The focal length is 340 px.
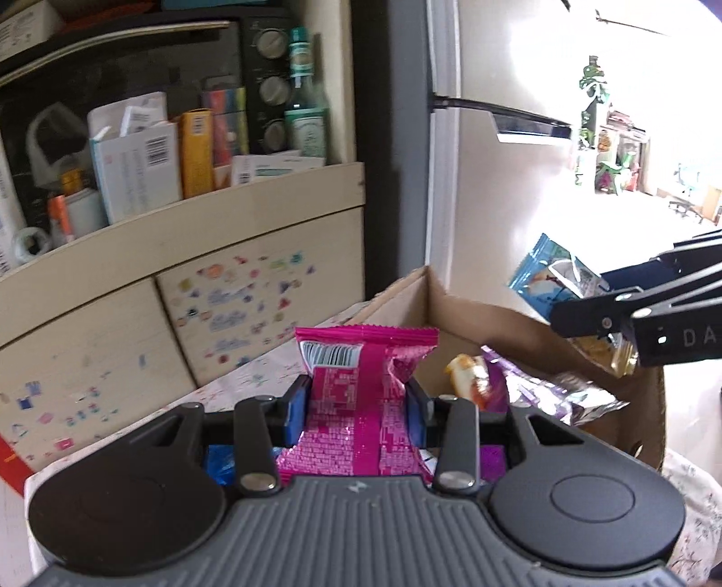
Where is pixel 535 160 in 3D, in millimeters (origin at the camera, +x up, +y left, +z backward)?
(252, -318, -499)

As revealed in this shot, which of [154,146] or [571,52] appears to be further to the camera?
[571,52]

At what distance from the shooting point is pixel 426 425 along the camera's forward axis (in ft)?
0.316

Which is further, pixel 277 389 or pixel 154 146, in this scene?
pixel 277 389

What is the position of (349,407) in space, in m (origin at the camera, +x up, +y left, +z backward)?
(-0.040, 0.003, -0.127)

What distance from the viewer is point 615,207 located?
239.4 centimetres

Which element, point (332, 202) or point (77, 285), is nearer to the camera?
point (77, 285)

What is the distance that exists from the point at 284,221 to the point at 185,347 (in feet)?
0.575

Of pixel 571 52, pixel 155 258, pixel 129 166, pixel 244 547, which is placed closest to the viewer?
pixel 244 547

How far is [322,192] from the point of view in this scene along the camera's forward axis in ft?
1.234

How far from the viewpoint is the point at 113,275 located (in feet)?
0.815

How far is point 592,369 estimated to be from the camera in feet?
0.929

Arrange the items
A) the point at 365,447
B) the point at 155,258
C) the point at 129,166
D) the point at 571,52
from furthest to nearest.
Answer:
the point at 571,52, the point at 155,258, the point at 129,166, the point at 365,447

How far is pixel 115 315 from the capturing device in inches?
10.31

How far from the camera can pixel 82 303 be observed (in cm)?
23.4

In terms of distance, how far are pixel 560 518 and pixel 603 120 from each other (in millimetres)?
4256

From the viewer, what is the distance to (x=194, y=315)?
0.323 meters

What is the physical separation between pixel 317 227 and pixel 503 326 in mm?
241

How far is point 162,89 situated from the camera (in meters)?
0.272

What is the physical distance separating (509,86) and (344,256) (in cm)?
34.4

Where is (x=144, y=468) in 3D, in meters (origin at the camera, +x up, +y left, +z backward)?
(-0.035, 0.045, -0.055)

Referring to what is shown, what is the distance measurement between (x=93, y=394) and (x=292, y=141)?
376 millimetres

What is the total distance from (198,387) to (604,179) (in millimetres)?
3799
